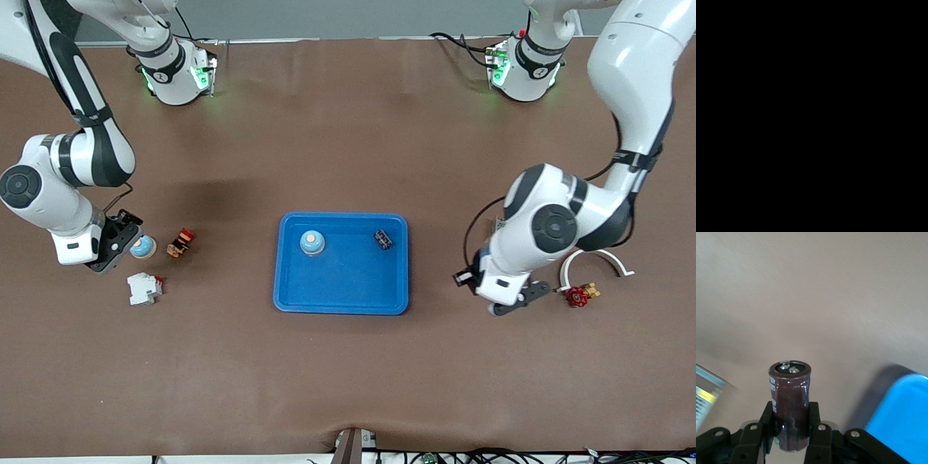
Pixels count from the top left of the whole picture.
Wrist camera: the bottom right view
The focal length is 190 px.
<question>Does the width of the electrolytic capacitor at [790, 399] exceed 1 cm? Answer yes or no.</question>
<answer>Yes</answer>
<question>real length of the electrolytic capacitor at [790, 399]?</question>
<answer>Roughly 6.7 cm.</answer>
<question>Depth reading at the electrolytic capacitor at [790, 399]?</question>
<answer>That's 13.2 cm.</answer>
